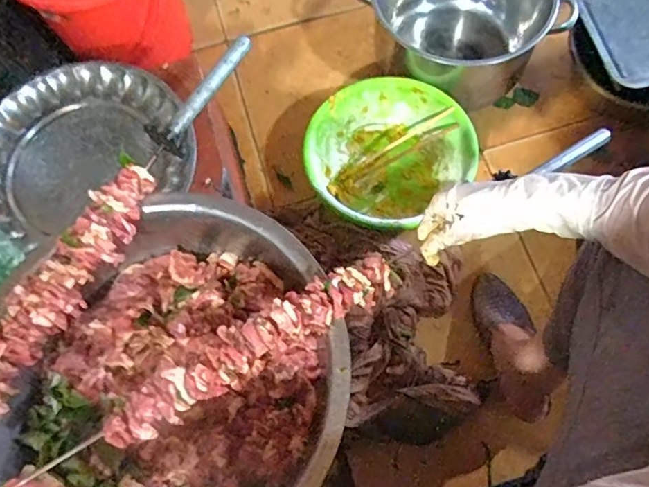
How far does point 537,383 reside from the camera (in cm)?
69.9

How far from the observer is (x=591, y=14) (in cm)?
89.5

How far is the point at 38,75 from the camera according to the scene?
31.65 inches

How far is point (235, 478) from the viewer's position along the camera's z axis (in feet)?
1.932

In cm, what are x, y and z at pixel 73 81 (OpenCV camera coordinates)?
(-37.7, -24.4, 81.4)

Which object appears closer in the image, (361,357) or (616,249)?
(616,249)

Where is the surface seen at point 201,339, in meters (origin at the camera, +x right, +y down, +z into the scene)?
(-0.151, 0.118, 0.656)

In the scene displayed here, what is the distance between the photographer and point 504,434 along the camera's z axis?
780 mm

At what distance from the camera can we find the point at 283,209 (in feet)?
3.086

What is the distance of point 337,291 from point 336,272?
0.024 m

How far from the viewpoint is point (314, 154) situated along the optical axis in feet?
3.010

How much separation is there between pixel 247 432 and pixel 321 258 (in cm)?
34.8

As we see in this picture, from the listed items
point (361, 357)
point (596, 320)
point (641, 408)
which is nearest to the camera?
point (641, 408)

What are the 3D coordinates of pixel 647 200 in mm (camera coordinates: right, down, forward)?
(270, -36, 430)

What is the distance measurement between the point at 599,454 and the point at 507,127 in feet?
2.209

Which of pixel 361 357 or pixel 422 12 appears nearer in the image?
pixel 361 357

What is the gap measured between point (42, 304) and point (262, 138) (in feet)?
1.800

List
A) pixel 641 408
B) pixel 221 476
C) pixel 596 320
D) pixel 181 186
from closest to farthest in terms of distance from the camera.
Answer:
pixel 641 408 → pixel 596 320 → pixel 221 476 → pixel 181 186

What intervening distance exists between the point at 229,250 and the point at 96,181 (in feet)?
0.822

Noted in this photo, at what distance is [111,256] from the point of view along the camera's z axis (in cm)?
60.3

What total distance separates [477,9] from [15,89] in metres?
0.832

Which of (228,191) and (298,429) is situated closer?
(298,429)

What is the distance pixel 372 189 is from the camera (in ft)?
3.091
